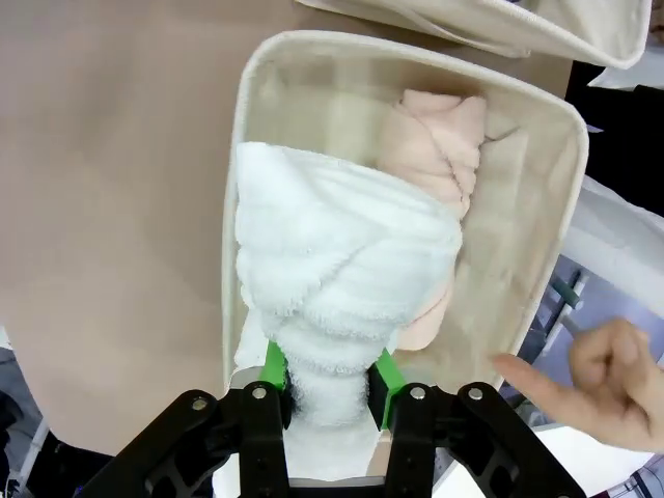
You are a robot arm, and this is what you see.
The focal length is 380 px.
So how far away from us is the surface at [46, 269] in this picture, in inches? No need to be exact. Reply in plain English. The surface at [46, 269] is at a depth of 12 in.
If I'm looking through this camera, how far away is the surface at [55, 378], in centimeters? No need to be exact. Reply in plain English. Along the camera's viewing axis, the surface at [55, 378] is 38 cm out.
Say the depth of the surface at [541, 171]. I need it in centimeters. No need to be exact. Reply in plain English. Looking through the camera, the surface at [541, 171] is about 26 cm away.
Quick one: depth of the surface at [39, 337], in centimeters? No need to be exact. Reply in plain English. The surface at [39, 337] is at a depth of 35 cm.
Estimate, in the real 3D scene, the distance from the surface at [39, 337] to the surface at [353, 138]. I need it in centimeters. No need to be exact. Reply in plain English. The vector from the surface at [39, 337] to the surface at [353, 138] has a length of 42 cm.
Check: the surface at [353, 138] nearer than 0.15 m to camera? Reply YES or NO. NO
